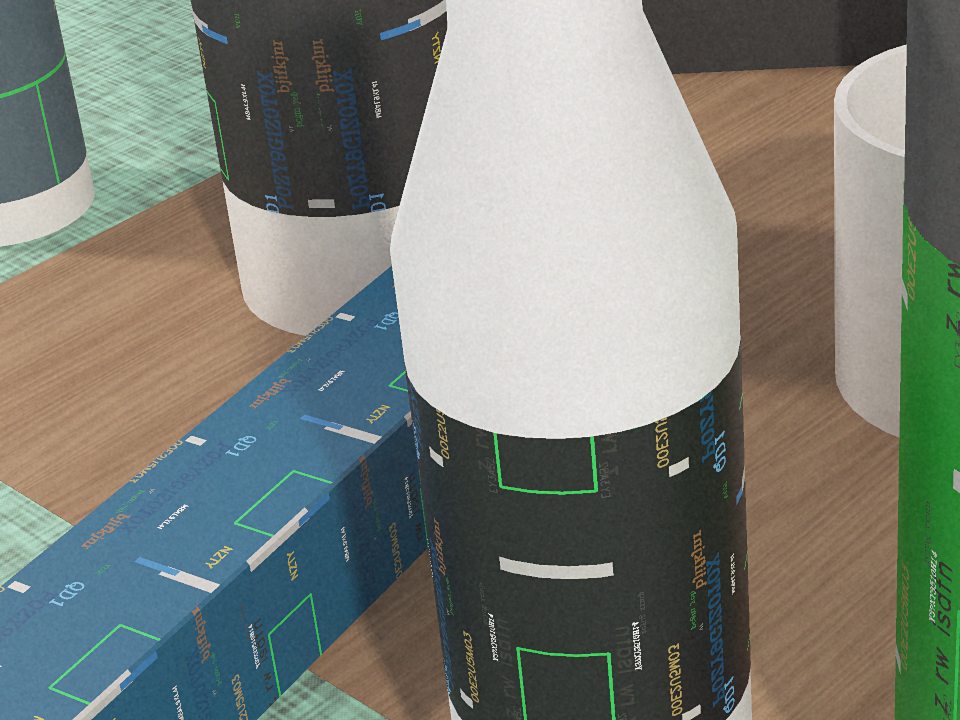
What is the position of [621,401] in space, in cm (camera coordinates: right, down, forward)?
(2.3, 0.7, 35.1)

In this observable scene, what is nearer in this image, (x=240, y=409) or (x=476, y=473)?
(x=476, y=473)

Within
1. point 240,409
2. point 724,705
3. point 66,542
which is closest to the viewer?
point 724,705

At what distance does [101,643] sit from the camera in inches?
17.22

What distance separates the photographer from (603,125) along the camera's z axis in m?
0.336

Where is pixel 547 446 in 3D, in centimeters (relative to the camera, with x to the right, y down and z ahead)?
(1.1, 1.4, 35.5)

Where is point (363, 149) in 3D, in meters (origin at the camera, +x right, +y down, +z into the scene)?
(-0.032, -0.057, 0.577)

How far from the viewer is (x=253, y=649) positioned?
0.465 m

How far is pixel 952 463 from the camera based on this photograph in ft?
1.117

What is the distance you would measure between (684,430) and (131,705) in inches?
5.55

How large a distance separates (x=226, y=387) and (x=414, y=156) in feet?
0.808

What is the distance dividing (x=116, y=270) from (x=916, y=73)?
38.2cm

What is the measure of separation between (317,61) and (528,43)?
0.784 ft

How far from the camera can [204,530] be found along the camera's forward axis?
18.41 inches

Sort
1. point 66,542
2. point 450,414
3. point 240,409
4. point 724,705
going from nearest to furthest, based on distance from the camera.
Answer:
1. point 450,414
2. point 724,705
3. point 66,542
4. point 240,409

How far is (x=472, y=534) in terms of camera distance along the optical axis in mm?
373

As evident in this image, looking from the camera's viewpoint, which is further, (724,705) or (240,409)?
(240,409)

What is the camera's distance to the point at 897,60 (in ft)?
1.803

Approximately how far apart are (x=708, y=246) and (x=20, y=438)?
0.286m

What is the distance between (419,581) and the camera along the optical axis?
51.1cm

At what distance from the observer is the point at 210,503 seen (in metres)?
0.476
